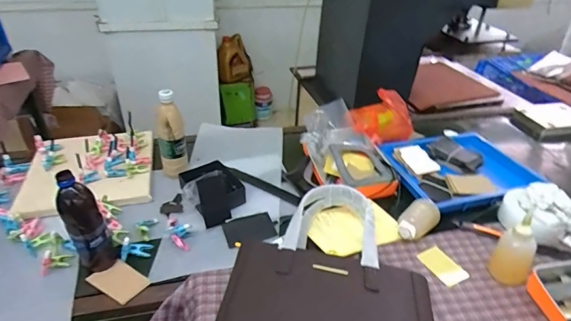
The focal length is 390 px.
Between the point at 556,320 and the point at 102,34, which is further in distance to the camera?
the point at 102,34

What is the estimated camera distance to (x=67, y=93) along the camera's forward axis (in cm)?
220.8

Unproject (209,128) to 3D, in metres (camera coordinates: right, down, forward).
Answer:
(-0.237, -0.101, 1.213)

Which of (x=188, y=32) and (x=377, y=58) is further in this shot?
(x=188, y=32)

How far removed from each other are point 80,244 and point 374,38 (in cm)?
107.6

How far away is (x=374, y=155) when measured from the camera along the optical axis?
1053mm

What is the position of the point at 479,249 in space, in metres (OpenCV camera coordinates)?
(0.400, 0.184, 0.800)

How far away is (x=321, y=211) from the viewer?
895mm

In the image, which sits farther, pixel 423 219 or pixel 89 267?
pixel 423 219

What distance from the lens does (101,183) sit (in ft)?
3.11

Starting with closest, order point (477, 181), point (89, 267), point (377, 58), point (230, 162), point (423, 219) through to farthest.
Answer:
point (89, 267)
point (423, 219)
point (477, 181)
point (230, 162)
point (377, 58)

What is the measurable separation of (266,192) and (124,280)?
369 millimetres

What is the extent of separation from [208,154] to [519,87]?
2.27 meters

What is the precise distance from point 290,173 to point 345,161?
151mm

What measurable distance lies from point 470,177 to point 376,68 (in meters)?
0.56

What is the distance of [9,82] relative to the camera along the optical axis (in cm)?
135.8

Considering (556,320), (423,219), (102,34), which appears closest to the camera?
(556,320)

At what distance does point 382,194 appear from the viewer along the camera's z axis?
93.0 centimetres

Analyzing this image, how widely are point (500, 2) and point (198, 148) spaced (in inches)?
46.74

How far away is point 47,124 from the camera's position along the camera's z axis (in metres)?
2.01

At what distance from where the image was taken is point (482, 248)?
0.81 metres

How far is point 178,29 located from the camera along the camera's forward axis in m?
2.03

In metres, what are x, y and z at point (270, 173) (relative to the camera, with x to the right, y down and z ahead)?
(-0.041, 0.036, 1.039)
